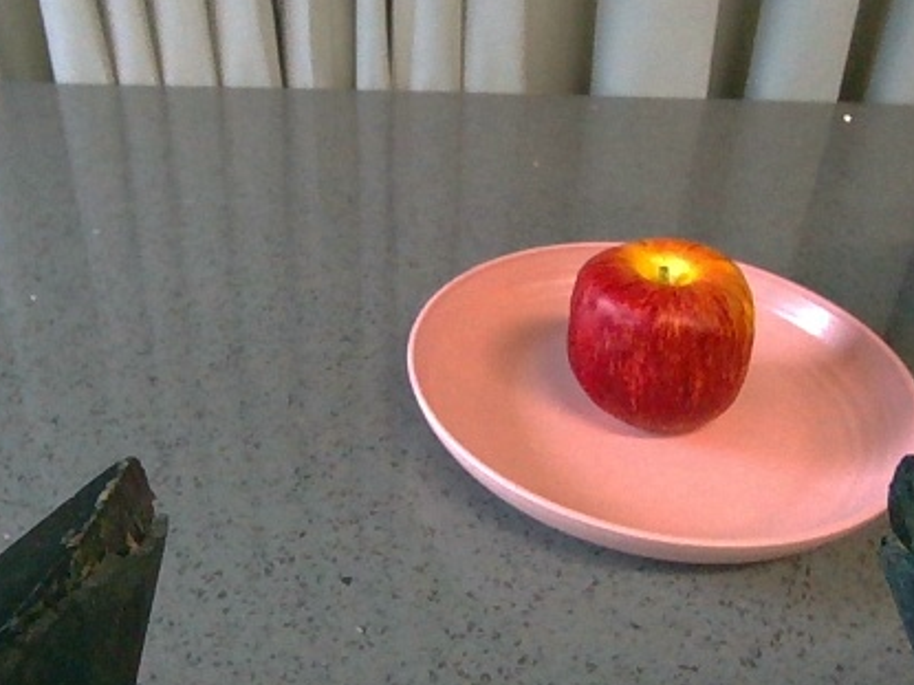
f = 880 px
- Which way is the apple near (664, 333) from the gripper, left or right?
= right
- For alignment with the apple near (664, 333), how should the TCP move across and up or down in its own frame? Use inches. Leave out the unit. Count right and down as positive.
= 2.9, 3.8
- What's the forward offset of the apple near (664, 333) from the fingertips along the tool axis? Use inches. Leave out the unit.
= 6.9
